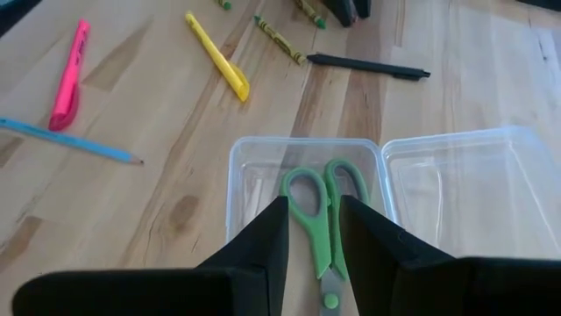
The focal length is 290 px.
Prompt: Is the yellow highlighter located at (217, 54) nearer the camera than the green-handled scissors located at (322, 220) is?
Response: no

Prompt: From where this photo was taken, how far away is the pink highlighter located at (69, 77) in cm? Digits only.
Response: 27.0

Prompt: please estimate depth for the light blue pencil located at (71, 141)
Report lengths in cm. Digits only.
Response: 25.0

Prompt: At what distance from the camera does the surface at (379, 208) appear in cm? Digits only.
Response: 25.6

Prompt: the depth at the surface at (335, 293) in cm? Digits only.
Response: 21.6

